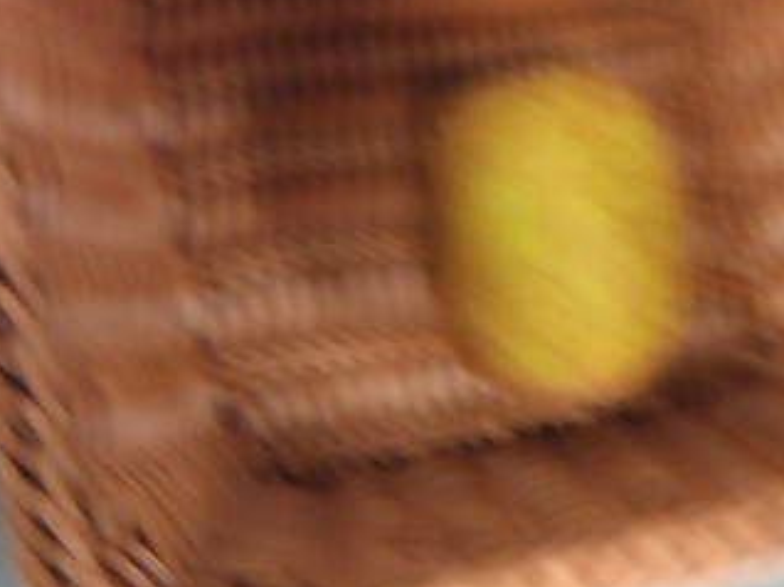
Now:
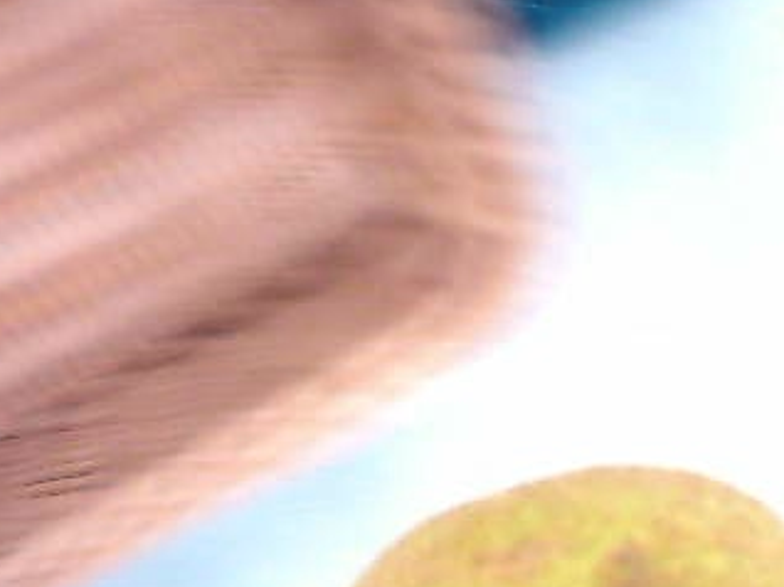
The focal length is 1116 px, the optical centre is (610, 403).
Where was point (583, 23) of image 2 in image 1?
out of view
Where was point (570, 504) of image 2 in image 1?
moved
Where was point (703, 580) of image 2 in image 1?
moved
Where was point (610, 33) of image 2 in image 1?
out of view
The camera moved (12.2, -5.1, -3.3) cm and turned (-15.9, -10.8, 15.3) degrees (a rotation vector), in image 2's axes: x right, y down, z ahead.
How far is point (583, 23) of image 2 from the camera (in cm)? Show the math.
Same point in image 1: out of view, so can't triangulate
Depth ≈ 29.5 cm
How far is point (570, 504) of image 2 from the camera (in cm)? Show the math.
Same point in image 1: it moved, so can't triangulate
Depth ≈ 10.2 cm
